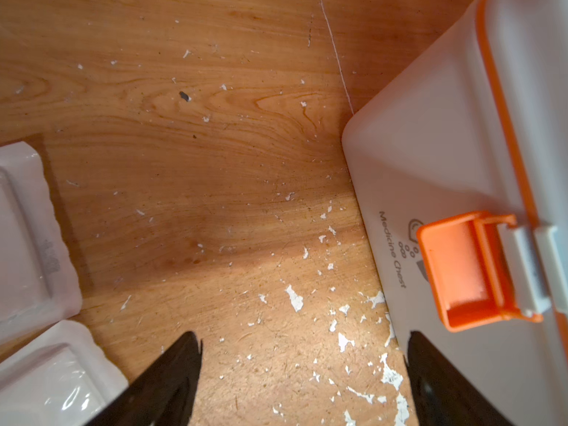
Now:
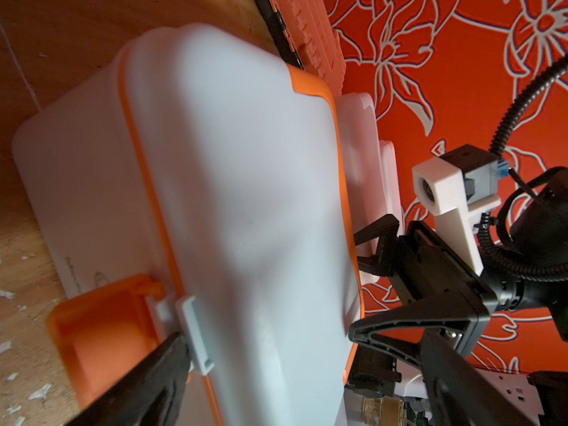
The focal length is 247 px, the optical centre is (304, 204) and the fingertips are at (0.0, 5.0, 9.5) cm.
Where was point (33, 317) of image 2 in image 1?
[343, 251]
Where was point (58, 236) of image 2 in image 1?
[371, 194]
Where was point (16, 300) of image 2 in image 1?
[336, 237]
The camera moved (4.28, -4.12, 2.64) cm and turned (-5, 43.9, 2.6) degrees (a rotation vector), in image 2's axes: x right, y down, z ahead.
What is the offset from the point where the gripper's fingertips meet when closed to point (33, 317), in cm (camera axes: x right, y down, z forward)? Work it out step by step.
Match in image 1: (343, 251)
Lens distortion: small
Without the rotation = (343, 251) rotated by (5, -43.9, -2.6) degrees = (135, 238)
Parallax in x = 135 - 33 = 102 px
Pixels from centre = 135 - 304 = -169 px
Depth = (focal length * move right - pixels from centre * move ahead) / parallax = (247 * 4.28 - (-169) * 2.64) / 102 = (1057.16 - (-446.16)) / 102 = 1503.32 / 102 = 14.7 cm
Right of the camera: about -16.2 cm
Down from the camera: about 6.3 cm
From the fingertips = (right, down, depth) - fingertips = (-16.2, 6.3, 14.7) - (0.0, 5.0, 9.5) = (-16.2, 1.3, 5.2) cm
Between the fingers? no
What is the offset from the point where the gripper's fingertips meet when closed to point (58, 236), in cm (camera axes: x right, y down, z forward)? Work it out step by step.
Match in image 1: (371, 194)
Lens distortion: small
Without the rotation = (371, 194) rotated by (5, -43.9, -2.6) degrees = (167, 170)
Parallax in x = 167 - 58 = 109 px
Pixels from centre = 167 - 304 = -137 px
Depth = (focal length * move right - pixels from centre * move ahead) / parallax = (247 * 4.28 - (-137) * 2.64) / 109 = (1057.16 - (-361.68)) / 109 = 1418.84 / 109 = 13.0 cm
Right of the camera = (x - centre x) * depth / focal length = (58 - 304) * 13.0 / 247 = -12.9 cm
Down from the camera = (y - centre y) * depth / focal length = (236 - 204) * 13.0 / 247 = 1.7 cm
From the fingertips = (right, down, depth) - fingertips = (-12.9, 1.7, 13.0) - (0.0, 5.0, 9.5) = (-12.9, -3.3, 3.5) cm
Between the fingers? no
